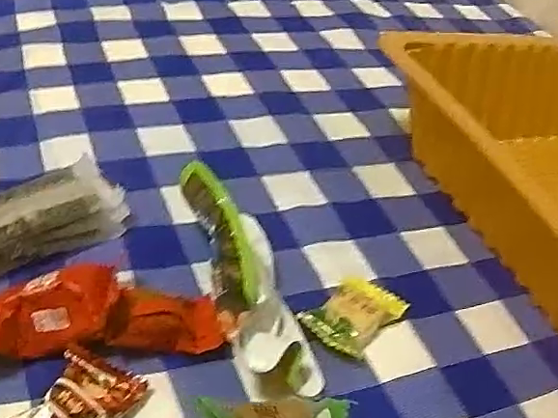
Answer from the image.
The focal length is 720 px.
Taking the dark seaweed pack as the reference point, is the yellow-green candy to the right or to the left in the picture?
Right
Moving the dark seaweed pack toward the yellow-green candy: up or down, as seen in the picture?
Down
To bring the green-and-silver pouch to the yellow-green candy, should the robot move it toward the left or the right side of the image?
Right
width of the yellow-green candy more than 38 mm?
No
